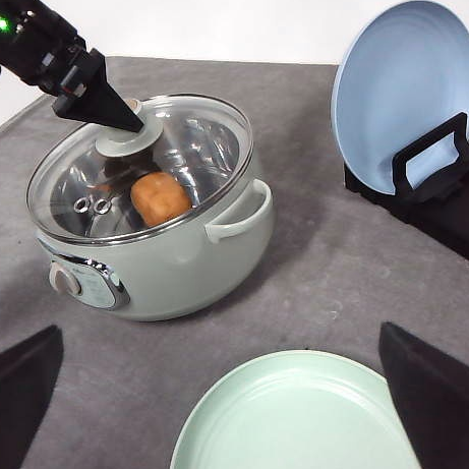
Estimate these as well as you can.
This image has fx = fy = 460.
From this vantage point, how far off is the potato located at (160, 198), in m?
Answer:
~0.486 meters
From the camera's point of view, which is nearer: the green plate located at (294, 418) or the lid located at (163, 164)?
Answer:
the green plate
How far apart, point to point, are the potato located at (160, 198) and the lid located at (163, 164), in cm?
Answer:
~8.4 centimeters
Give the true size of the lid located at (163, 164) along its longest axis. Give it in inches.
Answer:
~9.2 inches
